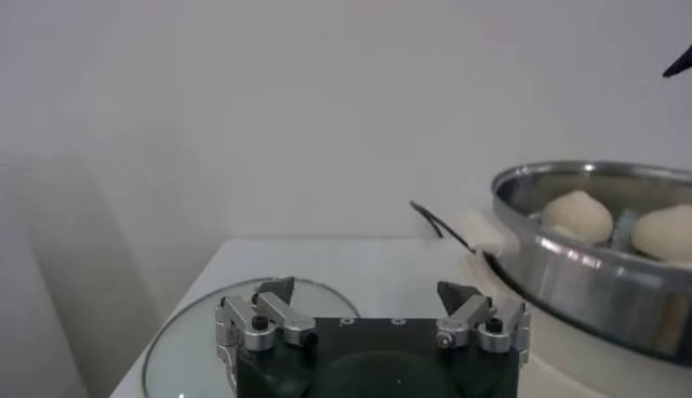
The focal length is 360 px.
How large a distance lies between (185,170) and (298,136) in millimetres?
243

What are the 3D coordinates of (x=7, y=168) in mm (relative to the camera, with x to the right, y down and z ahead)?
(-700, -67, 723)

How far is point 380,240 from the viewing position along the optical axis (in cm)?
74.9

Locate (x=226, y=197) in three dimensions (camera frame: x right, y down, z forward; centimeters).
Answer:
(-25.1, -0.7, 73.3)

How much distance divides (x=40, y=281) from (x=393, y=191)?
0.696 m

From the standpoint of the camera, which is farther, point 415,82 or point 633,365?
point 415,82

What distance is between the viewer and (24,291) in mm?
632

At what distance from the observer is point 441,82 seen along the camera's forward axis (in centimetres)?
63.8

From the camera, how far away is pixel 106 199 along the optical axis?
0.743 metres

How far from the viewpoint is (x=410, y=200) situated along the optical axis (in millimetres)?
722

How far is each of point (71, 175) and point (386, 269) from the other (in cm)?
66.7

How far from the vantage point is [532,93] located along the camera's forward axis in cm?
63.8

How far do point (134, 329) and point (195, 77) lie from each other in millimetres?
630

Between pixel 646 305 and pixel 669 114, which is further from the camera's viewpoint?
pixel 669 114

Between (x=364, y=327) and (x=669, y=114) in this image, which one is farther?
(x=669, y=114)

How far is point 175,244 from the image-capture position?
0.776m

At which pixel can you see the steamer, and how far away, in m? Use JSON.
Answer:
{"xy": [584, 276], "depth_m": 0.277}

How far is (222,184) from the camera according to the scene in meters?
0.723
